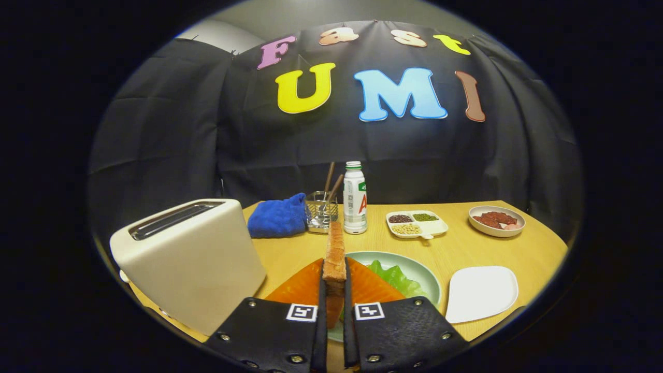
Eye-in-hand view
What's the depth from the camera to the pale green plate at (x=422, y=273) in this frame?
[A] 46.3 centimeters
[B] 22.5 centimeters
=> [B] 22.5 centimeters
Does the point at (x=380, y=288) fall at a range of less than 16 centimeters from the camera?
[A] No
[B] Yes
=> [B] Yes
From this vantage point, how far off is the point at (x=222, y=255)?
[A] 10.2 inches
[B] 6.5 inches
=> [B] 6.5 inches
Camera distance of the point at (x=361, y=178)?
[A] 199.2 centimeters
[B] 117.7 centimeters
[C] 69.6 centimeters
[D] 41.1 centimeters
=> [D] 41.1 centimeters
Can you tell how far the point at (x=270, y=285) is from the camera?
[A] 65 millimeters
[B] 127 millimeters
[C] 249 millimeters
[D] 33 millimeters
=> [C] 249 millimeters
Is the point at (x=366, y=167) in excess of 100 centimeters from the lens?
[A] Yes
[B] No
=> [B] No
